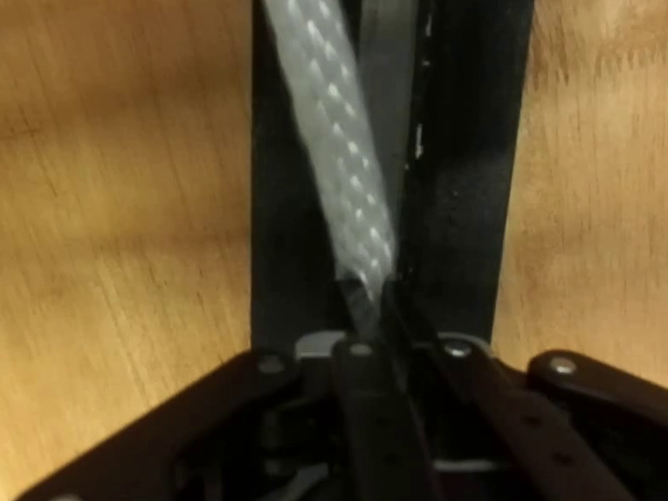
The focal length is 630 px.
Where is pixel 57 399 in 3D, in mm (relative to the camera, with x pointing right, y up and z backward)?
(-116, -63, -253)

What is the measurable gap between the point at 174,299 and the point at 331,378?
0.445 feet

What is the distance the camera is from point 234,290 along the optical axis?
238mm

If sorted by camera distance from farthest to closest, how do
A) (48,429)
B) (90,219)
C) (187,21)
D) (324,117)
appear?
1. (48,429)
2. (90,219)
3. (187,21)
4. (324,117)

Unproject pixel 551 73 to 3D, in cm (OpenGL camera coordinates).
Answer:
(6.9, 5.7, -21.3)

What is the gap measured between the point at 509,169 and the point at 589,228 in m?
0.078

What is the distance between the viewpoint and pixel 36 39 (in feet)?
0.695

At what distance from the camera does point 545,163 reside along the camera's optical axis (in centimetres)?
22.2

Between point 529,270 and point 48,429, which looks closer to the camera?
point 529,270

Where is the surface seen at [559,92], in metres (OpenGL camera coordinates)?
(0.072, 0.051, -0.215)

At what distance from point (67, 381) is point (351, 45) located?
18.4 centimetres

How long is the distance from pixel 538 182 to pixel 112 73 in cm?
15.1

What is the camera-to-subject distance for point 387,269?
0.165 m

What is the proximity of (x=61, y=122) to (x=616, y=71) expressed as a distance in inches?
7.39

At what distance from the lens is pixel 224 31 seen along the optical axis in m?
0.211

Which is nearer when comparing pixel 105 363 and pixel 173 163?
pixel 173 163

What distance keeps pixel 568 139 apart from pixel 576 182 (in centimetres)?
1.5

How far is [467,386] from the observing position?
11.5 centimetres

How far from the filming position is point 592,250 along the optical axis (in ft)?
0.757

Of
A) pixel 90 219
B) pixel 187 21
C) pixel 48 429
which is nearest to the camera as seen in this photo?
pixel 187 21

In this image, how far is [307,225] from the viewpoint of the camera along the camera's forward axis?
0.553 ft

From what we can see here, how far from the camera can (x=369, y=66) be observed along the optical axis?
154 mm

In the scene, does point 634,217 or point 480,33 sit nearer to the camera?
point 480,33
